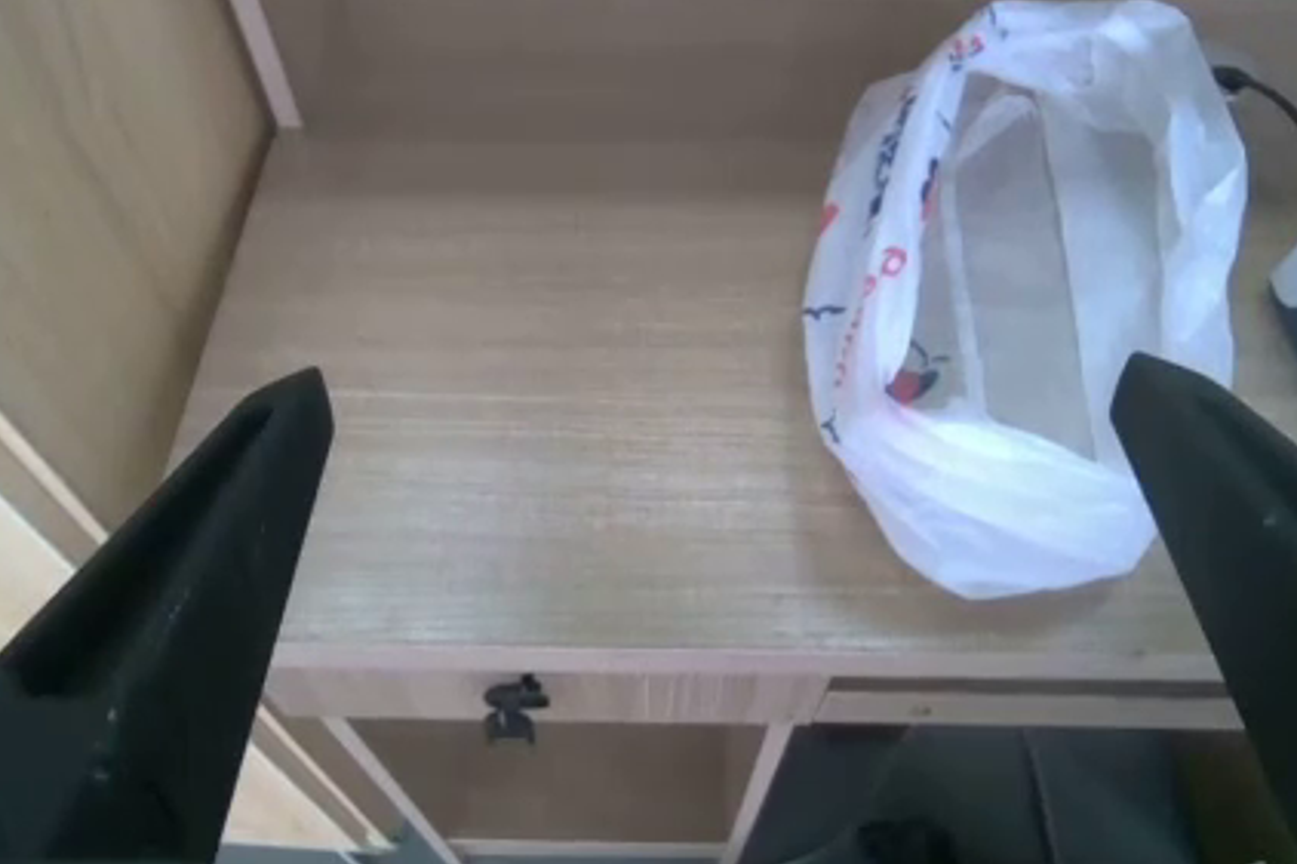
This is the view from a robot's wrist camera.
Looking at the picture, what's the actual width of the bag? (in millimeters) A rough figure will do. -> around 196 millimetres
